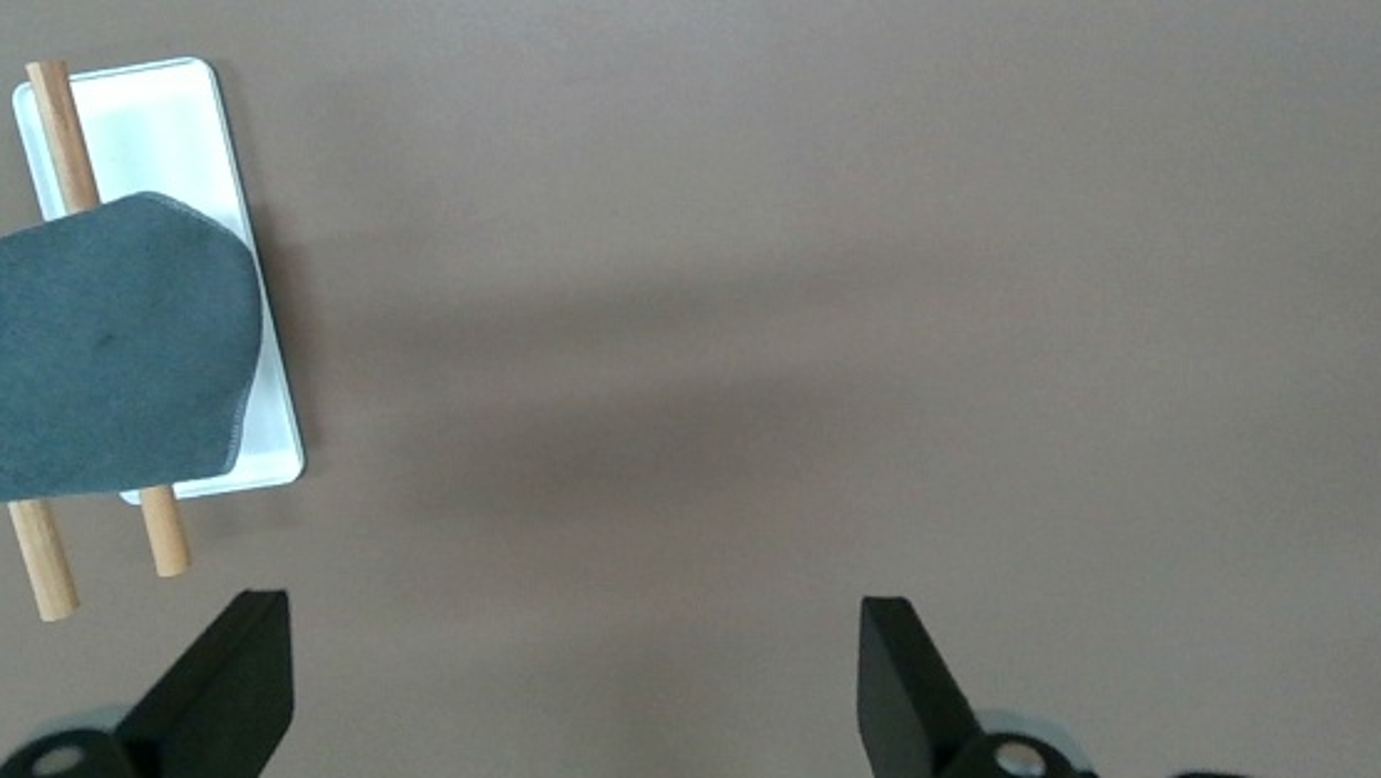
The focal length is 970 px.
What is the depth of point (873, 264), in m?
0.532
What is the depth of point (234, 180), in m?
0.517
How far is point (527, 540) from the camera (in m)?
0.559
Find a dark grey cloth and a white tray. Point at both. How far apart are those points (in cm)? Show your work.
Dark grey cloth: pixel (95, 336), depth ≈ 41.4 cm
White tray: pixel (155, 128), depth ≈ 51.2 cm
Offset across the image ≈ 10.5 cm
Depth offset = 51.2 - 41.4 = 9.8 cm
Distance = √(offset across the image² + depth offset²) = √(10.5² + 9.8²) = 14.4 cm
